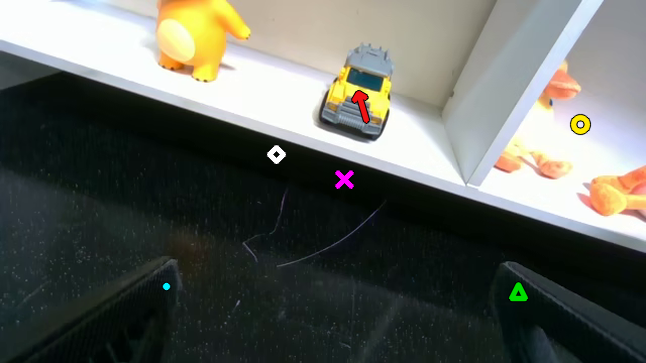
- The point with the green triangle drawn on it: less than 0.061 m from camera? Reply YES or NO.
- NO.
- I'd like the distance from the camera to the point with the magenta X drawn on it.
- 0.422 m.
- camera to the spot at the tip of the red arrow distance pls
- 0.293 m.
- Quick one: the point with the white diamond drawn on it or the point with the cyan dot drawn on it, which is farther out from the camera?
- The point with the white diamond drawn on it.
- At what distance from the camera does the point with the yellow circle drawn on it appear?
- 0.390 m.
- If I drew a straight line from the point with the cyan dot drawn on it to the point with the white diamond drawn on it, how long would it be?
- 0.344 m.
